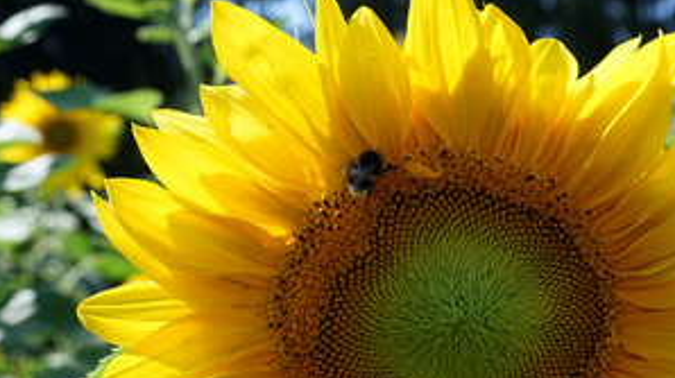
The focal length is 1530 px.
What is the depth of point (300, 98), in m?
0.83
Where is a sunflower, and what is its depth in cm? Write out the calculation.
Pixel: (60, 134)
Opposite edges: (14, 89), (103, 175)
Span in the image = sqrt((103 - 14)**2 + (175 - 89)**2) = 124 px
True span ~ 18.0 cm
Depth = focal length * true span / span in the image = 1530 * 18.0 / 124 = 222.1 cm
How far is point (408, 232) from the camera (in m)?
0.88
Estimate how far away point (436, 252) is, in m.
0.88
